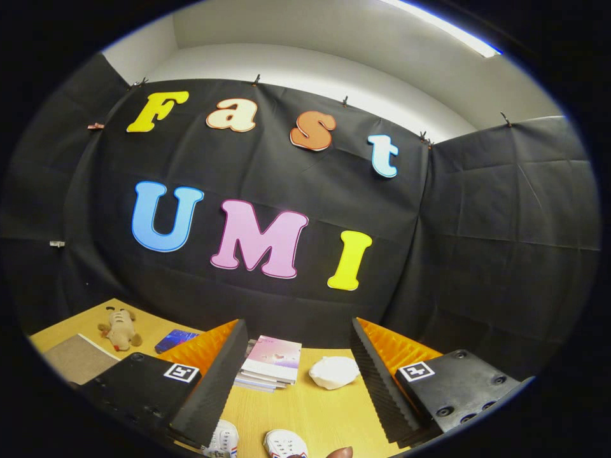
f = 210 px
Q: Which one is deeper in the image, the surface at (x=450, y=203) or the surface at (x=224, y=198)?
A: Probably the surface at (x=450, y=203).
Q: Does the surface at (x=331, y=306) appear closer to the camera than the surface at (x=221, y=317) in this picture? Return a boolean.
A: False
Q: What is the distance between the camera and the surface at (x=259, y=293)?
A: Roughly 82.4 centimetres.
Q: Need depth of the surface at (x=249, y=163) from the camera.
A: Looks like 84.7 centimetres.
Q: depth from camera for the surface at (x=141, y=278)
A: Estimated at 71.6 centimetres.
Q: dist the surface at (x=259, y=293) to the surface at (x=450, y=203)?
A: approx 111.5 centimetres
